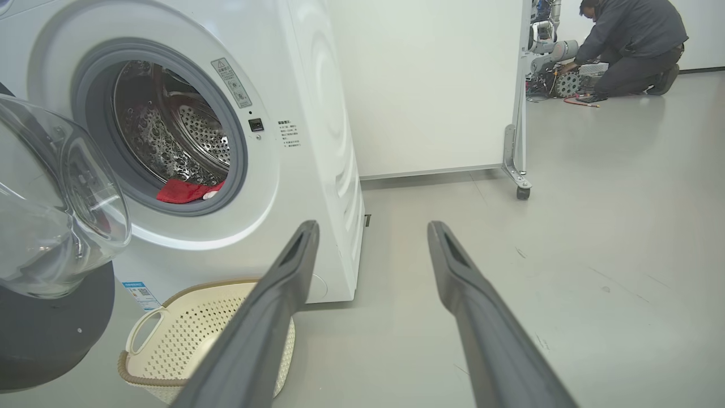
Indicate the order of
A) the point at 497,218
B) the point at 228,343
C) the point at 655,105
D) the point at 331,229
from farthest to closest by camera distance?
the point at 655,105, the point at 497,218, the point at 331,229, the point at 228,343

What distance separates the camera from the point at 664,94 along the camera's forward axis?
1919mm

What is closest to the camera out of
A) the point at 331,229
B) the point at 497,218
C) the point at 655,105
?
the point at 331,229

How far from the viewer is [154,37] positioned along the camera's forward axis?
413mm

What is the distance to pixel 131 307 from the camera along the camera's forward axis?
84.0 centimetres

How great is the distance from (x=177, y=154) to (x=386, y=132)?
697 mm

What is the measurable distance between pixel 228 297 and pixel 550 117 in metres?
2.113

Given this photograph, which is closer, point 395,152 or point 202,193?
point 202,193

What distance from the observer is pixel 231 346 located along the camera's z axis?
6.6 cm

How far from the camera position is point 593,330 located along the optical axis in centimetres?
58.2

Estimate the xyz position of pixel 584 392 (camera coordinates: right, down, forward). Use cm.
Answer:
(40.0, 30.0, 48.7)

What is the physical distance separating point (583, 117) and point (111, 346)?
8.178 ft

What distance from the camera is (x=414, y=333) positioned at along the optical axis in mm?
639

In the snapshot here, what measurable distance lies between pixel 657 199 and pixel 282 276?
133.1 centimetres

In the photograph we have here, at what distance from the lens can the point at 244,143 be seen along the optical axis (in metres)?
0.504

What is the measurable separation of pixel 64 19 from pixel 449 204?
107.3 cm

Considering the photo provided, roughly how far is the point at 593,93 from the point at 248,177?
8.091 feet

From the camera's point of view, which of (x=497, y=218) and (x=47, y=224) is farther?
(x=497, y=218)

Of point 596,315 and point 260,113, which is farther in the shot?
point 596,315

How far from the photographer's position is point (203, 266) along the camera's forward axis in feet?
2.132

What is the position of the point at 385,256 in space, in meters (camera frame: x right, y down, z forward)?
(0.076, 0.098, 0.877)

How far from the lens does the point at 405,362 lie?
1.921 ft

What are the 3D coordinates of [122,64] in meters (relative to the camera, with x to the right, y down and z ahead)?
(-0.425, -0.285, 0.491)
